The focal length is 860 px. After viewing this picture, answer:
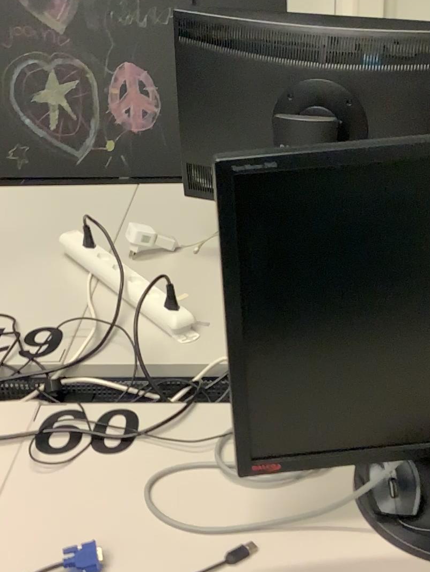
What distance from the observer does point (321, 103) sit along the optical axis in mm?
1393

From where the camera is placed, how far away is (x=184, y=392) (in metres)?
1.30

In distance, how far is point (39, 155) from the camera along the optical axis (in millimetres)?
4192

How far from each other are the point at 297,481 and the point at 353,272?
0.35 m

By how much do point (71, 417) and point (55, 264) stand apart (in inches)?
20.6

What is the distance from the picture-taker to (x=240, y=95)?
146 cm

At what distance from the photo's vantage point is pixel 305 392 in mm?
908

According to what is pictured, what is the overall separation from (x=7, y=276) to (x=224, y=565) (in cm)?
87

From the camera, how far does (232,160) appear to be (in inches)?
31.4

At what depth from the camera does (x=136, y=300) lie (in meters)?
1.52

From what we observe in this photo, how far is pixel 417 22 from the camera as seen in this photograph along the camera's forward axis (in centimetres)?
134

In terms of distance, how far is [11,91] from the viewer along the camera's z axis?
13.4 ft

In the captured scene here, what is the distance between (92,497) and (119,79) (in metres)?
3.10

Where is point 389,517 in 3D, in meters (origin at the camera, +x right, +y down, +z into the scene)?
(0.20, 0.27, 1.00)

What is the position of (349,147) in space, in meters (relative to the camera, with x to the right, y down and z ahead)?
(0.13, -0.13, 0.79)

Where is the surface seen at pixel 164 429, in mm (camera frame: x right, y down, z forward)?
(-71, 201, 1210)
